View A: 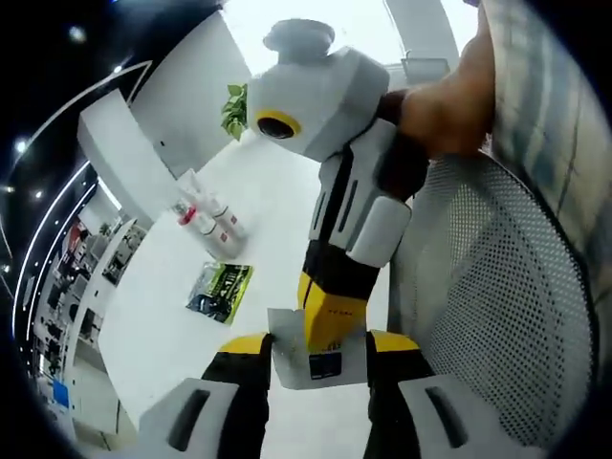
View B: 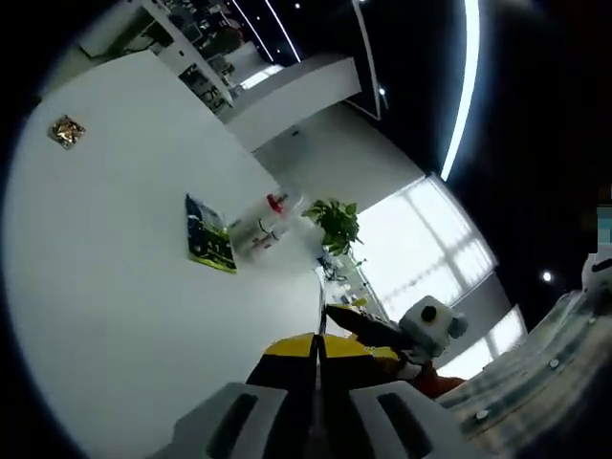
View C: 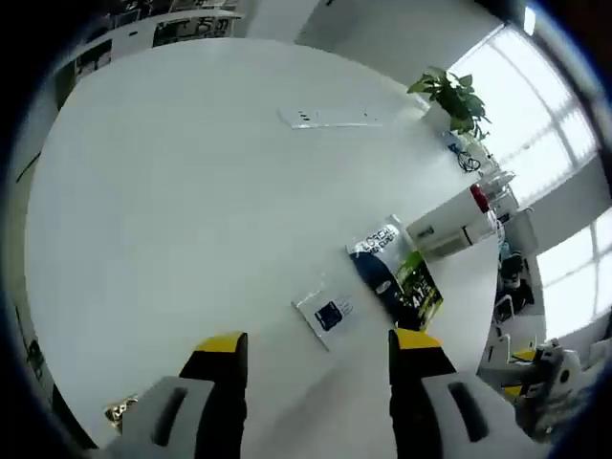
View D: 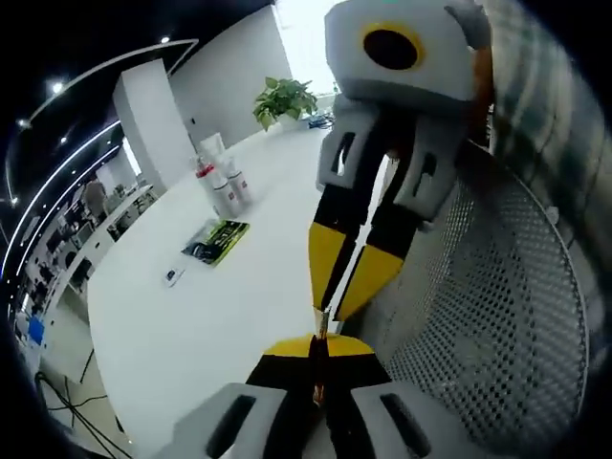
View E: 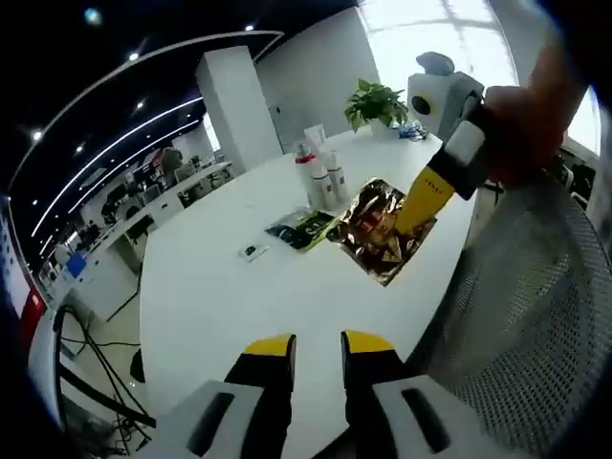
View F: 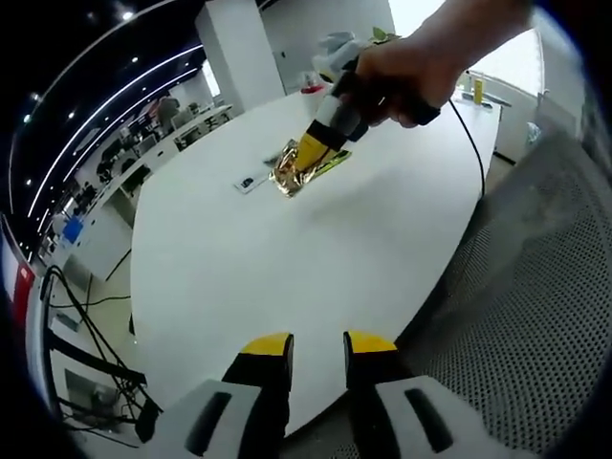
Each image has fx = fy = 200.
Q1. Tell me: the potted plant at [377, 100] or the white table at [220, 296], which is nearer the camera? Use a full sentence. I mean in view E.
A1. Between the potted plant at [377, 100] and the white table at [220, 296], the one more in the foreground is the white table.

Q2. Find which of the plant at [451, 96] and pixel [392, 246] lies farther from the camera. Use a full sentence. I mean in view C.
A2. Looking at the plant at [451, 96] and pixel [392, 246], the one further back is the plant at [451, 96].

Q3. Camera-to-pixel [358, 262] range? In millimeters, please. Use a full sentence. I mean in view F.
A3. Judging by eye, pixel [358, 262] is 204 mm from the camera.

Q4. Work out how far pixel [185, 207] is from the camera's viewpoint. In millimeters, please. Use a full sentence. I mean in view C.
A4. From where the picture was taken, pixel [185, 207] is about 159 mm away.

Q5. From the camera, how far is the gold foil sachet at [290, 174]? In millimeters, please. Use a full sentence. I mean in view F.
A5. From where the picture was taken, the gold foil sachet at [290, 174] is about 239 mm away.

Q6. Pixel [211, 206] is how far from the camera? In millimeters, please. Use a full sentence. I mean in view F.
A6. The distance from the camera to pixel [211, 206] is 345 mm.

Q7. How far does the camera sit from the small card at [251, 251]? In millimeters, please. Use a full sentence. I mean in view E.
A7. The camera is separated from the small card at [251, 251] by 405 mm.

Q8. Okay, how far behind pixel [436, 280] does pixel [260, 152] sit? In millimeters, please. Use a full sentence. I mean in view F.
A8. Along the viewing axis, pixel [260, 152] lies beyond pixel [436, 280] by 279 mm.

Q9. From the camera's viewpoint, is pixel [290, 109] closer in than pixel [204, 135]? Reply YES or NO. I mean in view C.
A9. NO

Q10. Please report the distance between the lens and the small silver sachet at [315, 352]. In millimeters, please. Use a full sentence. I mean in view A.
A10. The small silver sachet at [315, 352] has a depth from the camera of 103 mm.

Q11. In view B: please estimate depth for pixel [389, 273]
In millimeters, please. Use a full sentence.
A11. The depth of pixel [389, 273] is 2488 mm.

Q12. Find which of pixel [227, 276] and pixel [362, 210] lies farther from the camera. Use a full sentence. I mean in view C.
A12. Between pixel [227, 276] and pixel [362, 210], the greater distance from the camera belongs to pixel [362, 210].

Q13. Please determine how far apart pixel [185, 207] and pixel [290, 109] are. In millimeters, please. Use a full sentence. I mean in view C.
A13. Pixel [185, 207] and pixel [290, 109] are 239 mm apart.

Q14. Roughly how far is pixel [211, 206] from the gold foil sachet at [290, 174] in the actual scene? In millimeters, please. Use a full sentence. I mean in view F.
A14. distance from pixel [211, 206] to the gold foil sachet at [290, 174] is roughly 197 mm

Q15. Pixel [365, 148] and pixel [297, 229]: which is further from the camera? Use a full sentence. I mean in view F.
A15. Of pixel [365, 148] and pixel [297, 229], the one with the larger depth is pixel [365, 148].

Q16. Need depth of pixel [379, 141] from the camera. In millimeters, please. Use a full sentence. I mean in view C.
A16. The distance from the camera to pixel [379, 141] is 368 mm.

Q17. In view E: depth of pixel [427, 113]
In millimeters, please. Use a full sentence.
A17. Pixel [427, 113] has a depth from the camera of 142 mm.

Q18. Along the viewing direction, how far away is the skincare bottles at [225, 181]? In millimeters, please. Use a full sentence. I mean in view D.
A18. Seen from the camera, the skincare bottles at [225, 181] lie at a depth of 387 mm.

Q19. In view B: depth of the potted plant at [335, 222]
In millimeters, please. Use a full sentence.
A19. The scene depth at the potted plant at [335, 222] is 1205 mm.

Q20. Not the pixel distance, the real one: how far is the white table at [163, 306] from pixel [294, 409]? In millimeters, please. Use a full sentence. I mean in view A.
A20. The white table at [163, 306] and pixel [294, 409] sit about 417 mm from each other.

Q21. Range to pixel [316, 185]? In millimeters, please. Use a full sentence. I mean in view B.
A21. From the lens, pixel [316, 185] is about 3076 mm away.

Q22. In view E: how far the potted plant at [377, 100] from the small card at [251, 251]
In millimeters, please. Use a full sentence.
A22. The 3D distance between the potted plant at [377, 100] and the small card at [251, 251] comes to 1029 mm.

